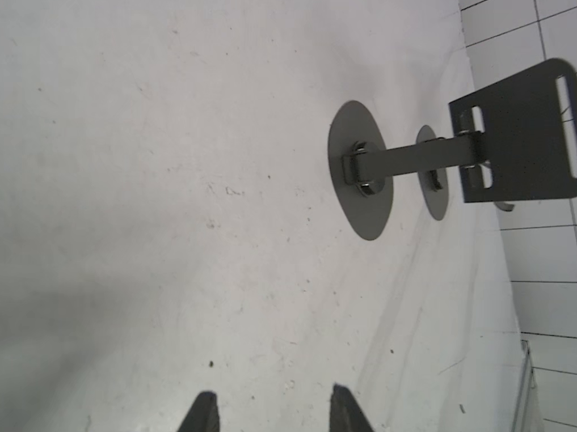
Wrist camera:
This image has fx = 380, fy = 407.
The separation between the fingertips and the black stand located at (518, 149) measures 17.1 centimeters.
